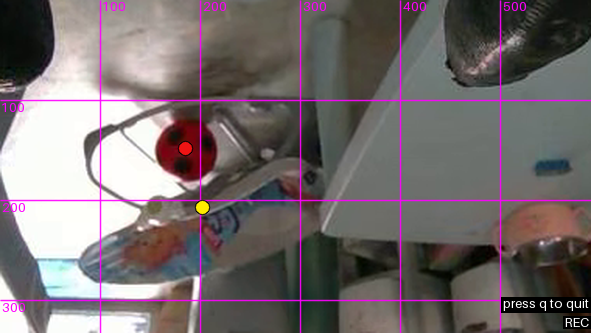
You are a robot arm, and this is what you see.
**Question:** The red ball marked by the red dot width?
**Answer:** around 0.14 metres

